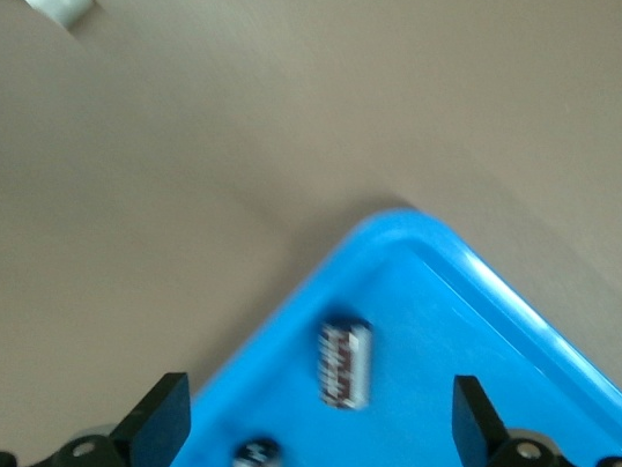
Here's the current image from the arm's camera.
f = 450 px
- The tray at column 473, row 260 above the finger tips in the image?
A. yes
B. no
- A. yes
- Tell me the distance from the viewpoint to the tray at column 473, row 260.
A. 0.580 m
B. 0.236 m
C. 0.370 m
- B. 0.236 m
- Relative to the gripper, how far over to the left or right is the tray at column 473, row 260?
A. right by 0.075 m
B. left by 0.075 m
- A. right by 0.075 m
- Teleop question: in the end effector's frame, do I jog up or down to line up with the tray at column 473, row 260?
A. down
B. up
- B. up
